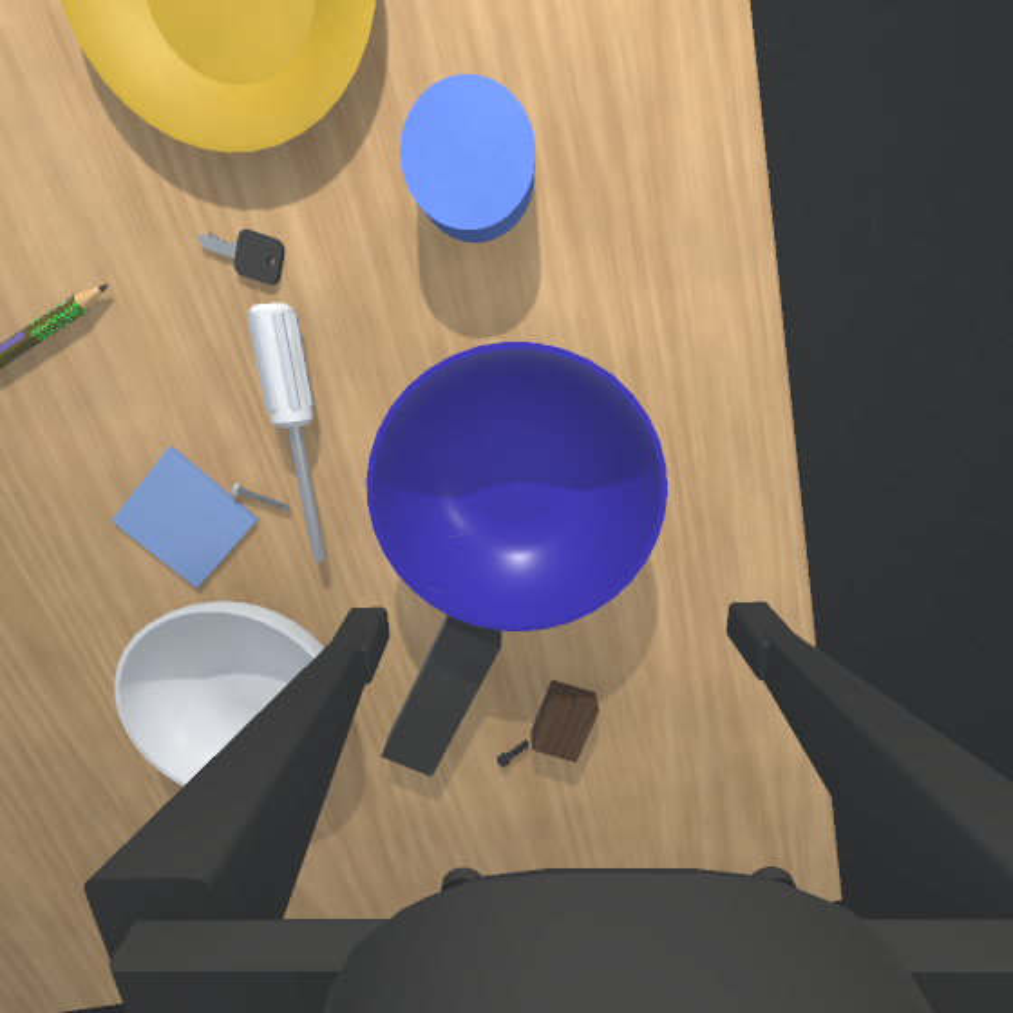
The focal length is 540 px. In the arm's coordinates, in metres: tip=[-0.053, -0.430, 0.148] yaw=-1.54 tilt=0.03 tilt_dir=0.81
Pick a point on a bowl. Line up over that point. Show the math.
Bowl: at (516, 487)
Going straight down, the gripper lands at: (541, 481)
Error right in the picture ≈ -0.014 m
Error up in the picture ≈ -0.004 m
Picture right, in the arm's axes = (cos(yaw), sin(yaw)) = (cos(-1.54), sin(-1.54)) = (0.031, -1.000)
Picture up, in the arm's axes = (-sin(yaw), cos(yaw)) = (1.000, 0.031)
Move = error right * picture right + error up * picture up = -0.014 * (0.031, -1.000) + (-0.004) * (1.000, 0.031) = (-0.004, 0.014) m
Target = tip + move = (-0.053, -0.430) + (-0.004, 0.014) = (-0.057, -0.416) m
Length of the move = sqrt((-0.004)^2 + 0.014^2) = 0.015 m
Lined up before the move (within 0.02 m)? 0.015 < 0.02, so yes
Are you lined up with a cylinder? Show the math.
Cylinder: at (469, 158)
Going straight down, the gripper lands at: (541, 481)
Error right in the picture ≈ -0.030 m
Error up in the picture ≈ 0.151 m
Picture right, in the arm's axes = (cos(yaw), sin(yaw)) = (cos(-1.54), sin(-1.54)) = (0.031, -1.000)
Picture up, in the arm's axes = (-sin(yaw), cos(yaw)) = (1.000, 0.031)
Move = error right * picture right + error up * picture up = -0.030 * (0.031, -1.000) + 0.151 * (1.000, 0.031) = (0.150, 0.035) m
Target = tip + move = (-0.053, -0.430) + (0.150, 0.035) = (0.097, -0.395) m
Length of the move = sqrt(0.150^2 + 0.035^2) = 0.154 m
Lined up (within 0.02 m)? 0.154 >= 0.02, so no
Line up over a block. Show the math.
Block: at (442, 695)
Going straight down, the gripper lands at: (541, 481)
Error right in the picture ≈ -0.062 m
Error up in the picture ≈ -0.129 m
Picture right, in the arm's axes = (cos(yaw), sin(yaw)) = (cos(-1.54), sin(-1.54)) = (0.031, -1.000)
Picture up, in the arm's axes = (-sin(yaw), cos(yaw)) = (1.000, 0.031)
Move = error right * picture right + error up * picture up = -0.062 * (0.031, -1.000) + (-0.129) * (1.000, 0.031) = (-0.131, 0.058) m
Target = tip + move = (-0.053, -0.430) + (-0.131, 0.058) = (-0.184, -0.372) m
Length of the move = sqrt((-0.131)^2 + 0.058^2) = 0.143 m
Lined up before the move (within 0.02 m)? 0.143 >= 0.02, so no
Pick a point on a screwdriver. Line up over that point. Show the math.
Screwdriver: at (286, 393)
Going straight down, the gripper lands at: (541, 481)
Error right in the picture ≈ -0.130 m
Error up in the picture ≈ 0.053 m
Picture right, in the arm's axes = (cos(yaw), sin(yaw)) = (cos(-1.54), sin(-1.54)) = (0.031, -1.000)
Picture up, in the arm's axes = (-sin(yaw), cos(yaw)) = (1.000, 0.031)
Move = error right * picture right + error up * picture up = -0.130 * (0.031, -1.000) + 0.053 * (1.000, 0.031) = (0.049, 0.132) m
Target = tip + move = (-0.053, -0.430) + (0.049, 0.132) = (-0.004, -0.298) m
Length of the move = sqrt(0.049^2 + 0.132^2) = 0.141 m
Lined up before the move (within 0.02 m)? 0.141 >= 0.02, so no
